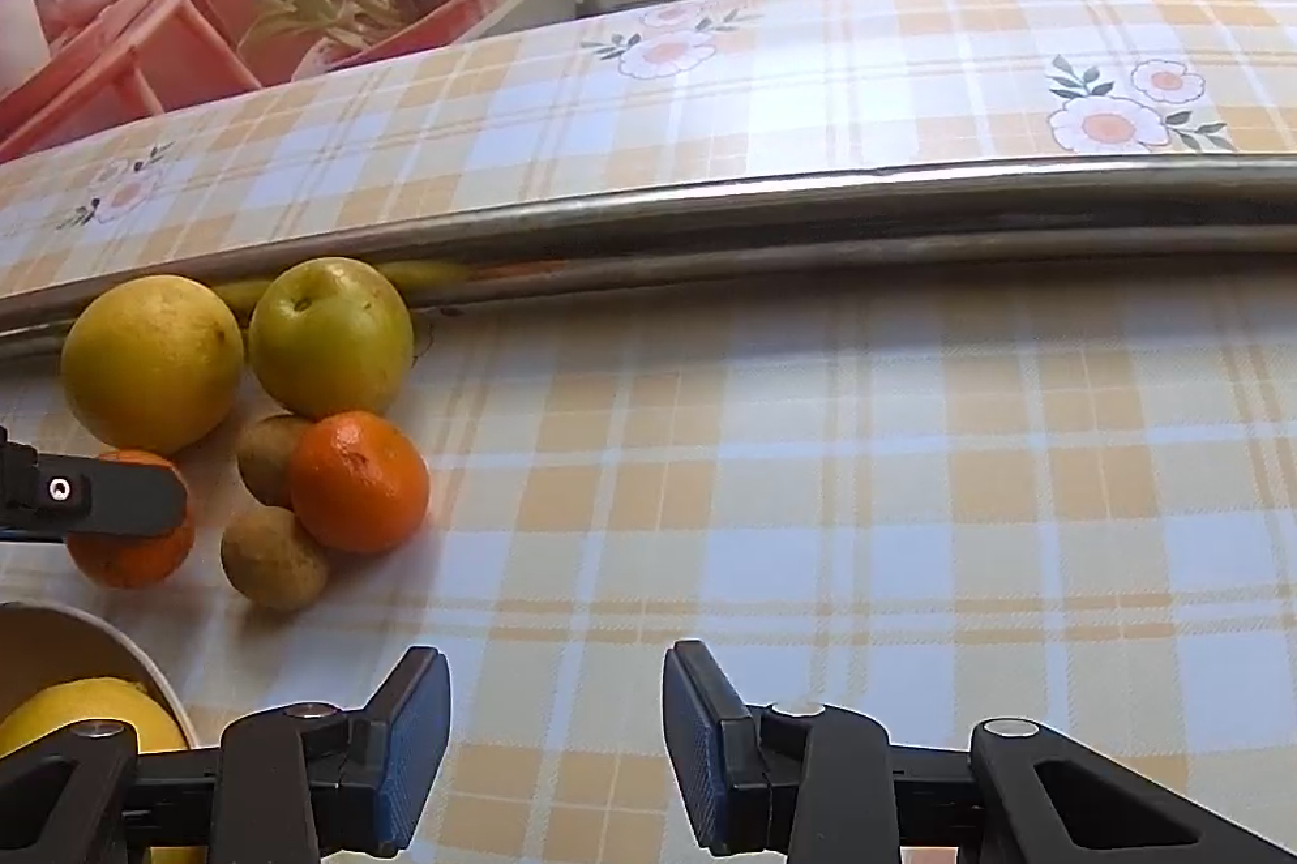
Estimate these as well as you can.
Input: To centre the lemon @ (154,358) in the photo, should the camera be panned right or left?
A: right B: left
Output: B
Input: Someone directly in front of the camera, looking back at it, wants to face the small brown fruit @ (277,564). Should they turn left or right?
A: left B: right
Output: B
Input: Which way does the small brown fruit @ (277,564) travel if it's shoved outward, away from the photo's middle, right or left?
A: left B: right
Output: A
